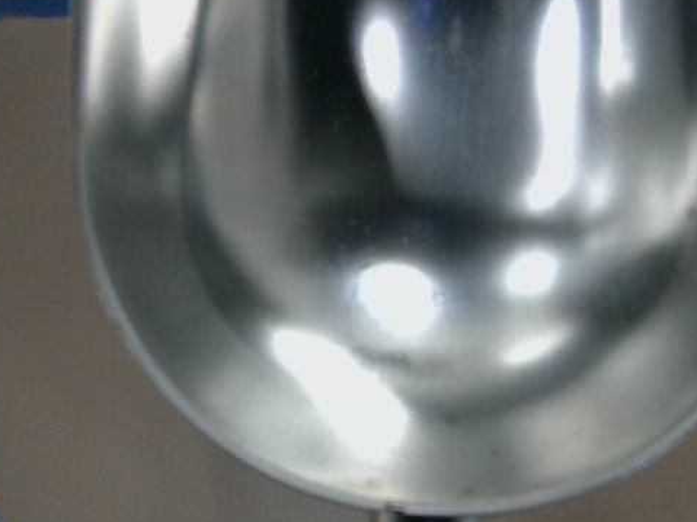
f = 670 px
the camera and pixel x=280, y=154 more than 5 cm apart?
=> Yes
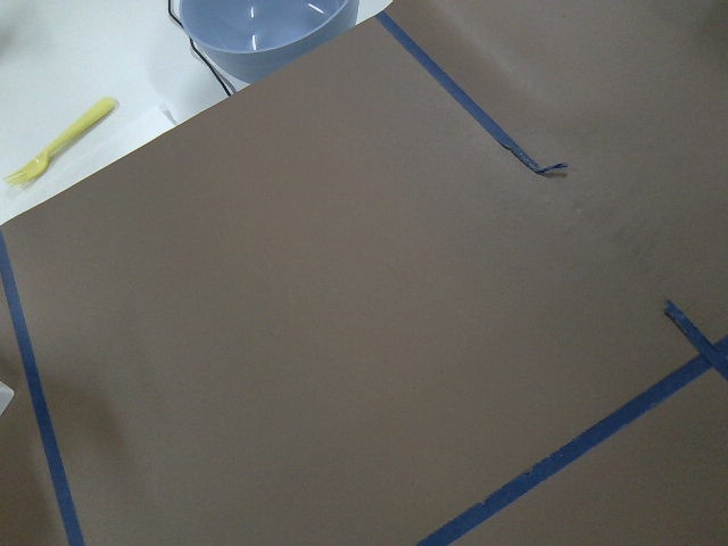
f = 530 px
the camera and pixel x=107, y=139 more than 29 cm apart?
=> Yes
